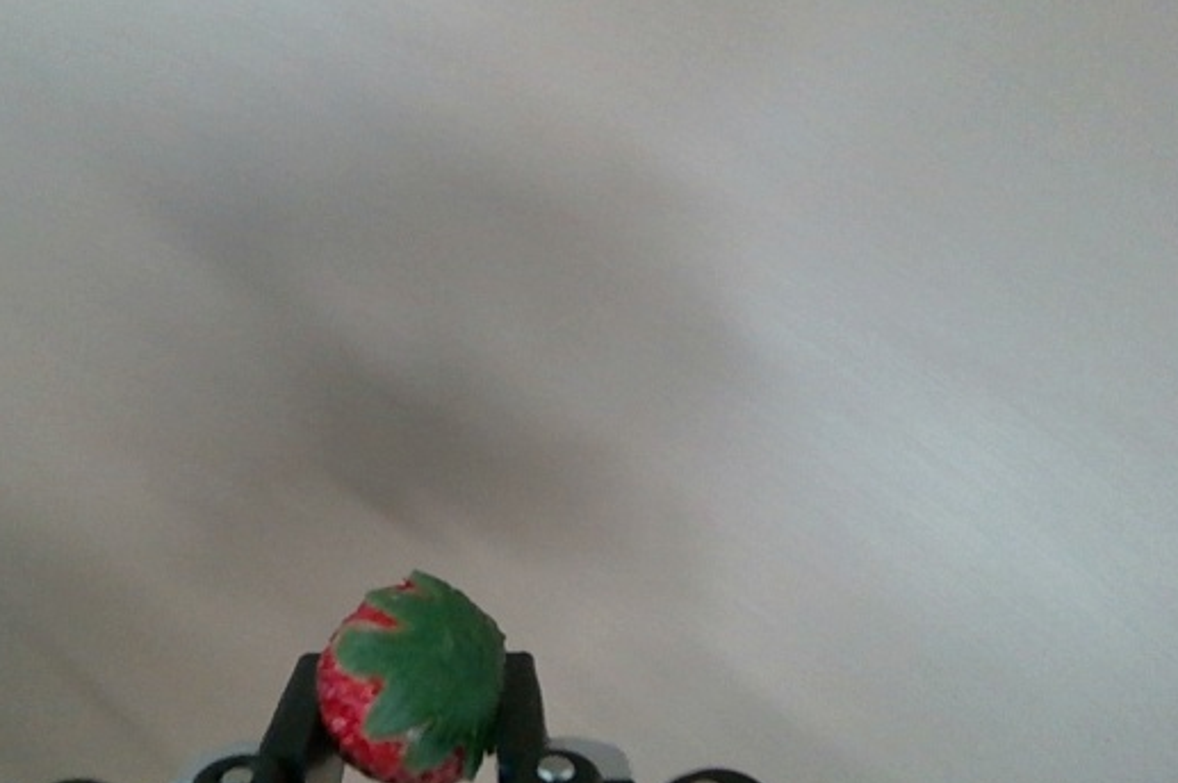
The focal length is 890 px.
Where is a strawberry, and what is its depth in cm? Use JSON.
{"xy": [411, 672], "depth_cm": 14.1}
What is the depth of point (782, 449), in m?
0.224
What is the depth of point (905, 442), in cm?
21.8
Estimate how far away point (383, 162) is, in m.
0.235
